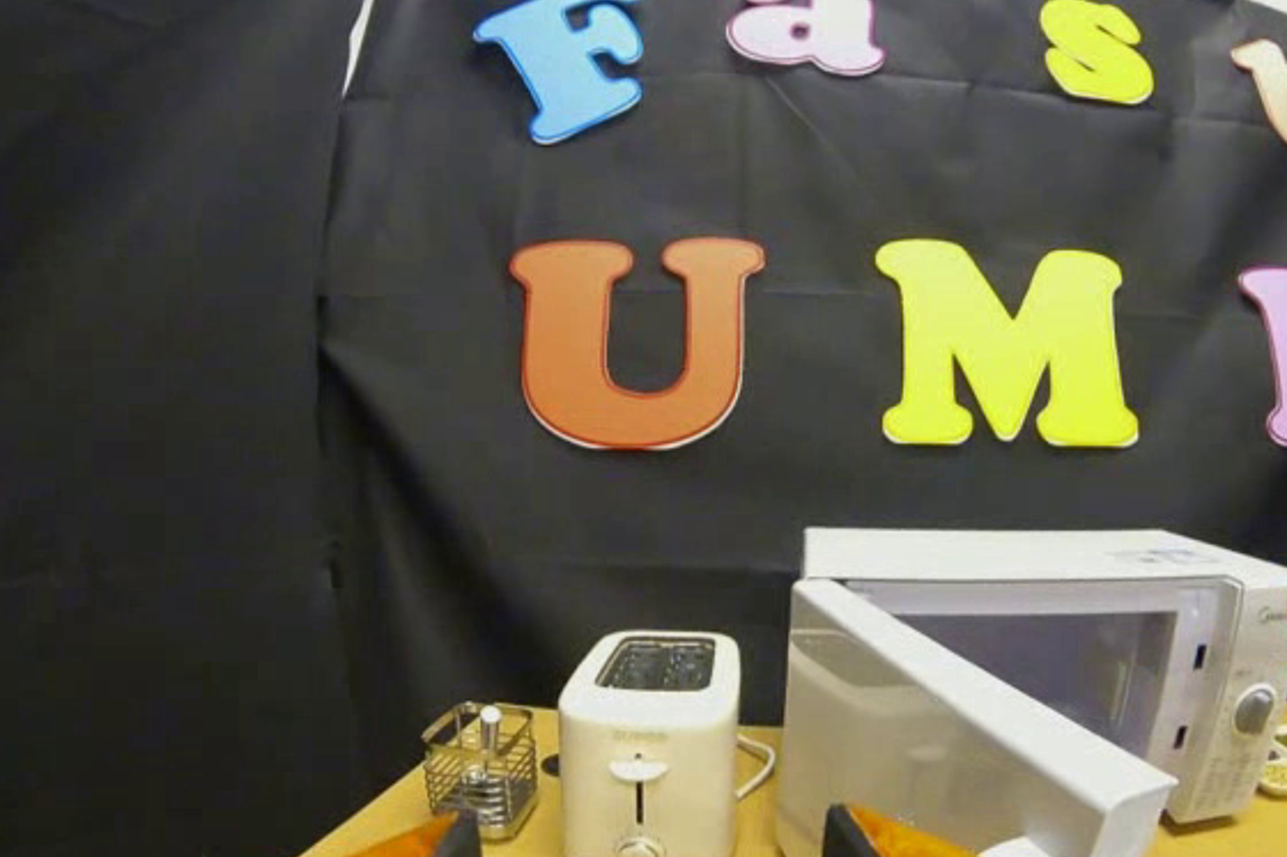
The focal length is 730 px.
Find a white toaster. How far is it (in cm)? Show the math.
Pixel: (653, 688)
Endpoints: (561, 757), (736, 757)
Apparent size = 736 - 561 = 175 px
Actual size: about 11.0 cm
Distance from the camera = focal length * actual size / apparent size = 730 * 11.0 / 175 = 45.9 cm
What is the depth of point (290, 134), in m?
0.723
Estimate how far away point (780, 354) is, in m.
0.841
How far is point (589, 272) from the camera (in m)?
0.849
